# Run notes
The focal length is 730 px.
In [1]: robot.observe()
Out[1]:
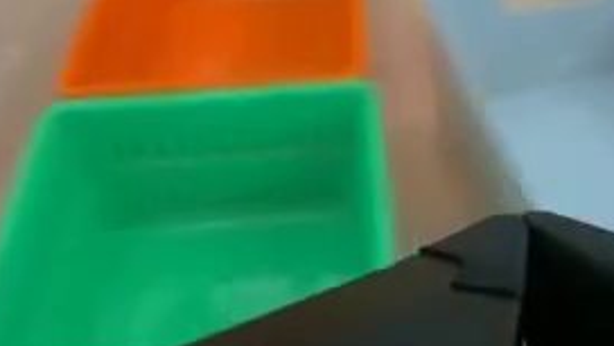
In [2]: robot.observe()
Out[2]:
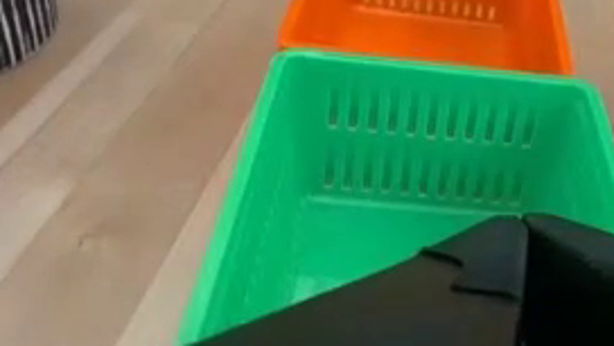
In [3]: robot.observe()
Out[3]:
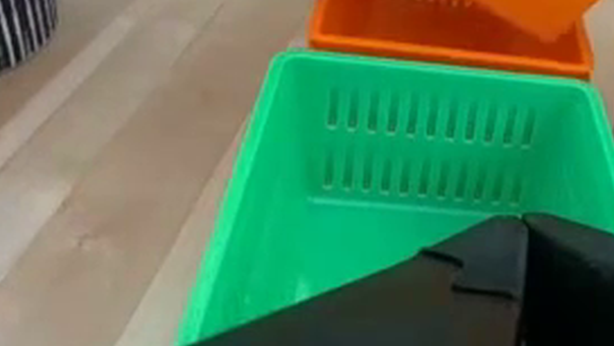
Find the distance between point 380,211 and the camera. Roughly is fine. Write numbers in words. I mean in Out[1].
twenty-three centimetres
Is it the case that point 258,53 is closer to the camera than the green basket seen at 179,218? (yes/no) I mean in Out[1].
no
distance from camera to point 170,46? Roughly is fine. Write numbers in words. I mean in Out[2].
forty-one centimetres
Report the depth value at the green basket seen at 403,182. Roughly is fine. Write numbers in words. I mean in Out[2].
twenty-nine centimetres
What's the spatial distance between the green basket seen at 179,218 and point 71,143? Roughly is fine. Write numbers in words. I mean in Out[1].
five centimetres
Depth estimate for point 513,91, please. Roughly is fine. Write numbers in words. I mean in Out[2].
twenty-six centimetres
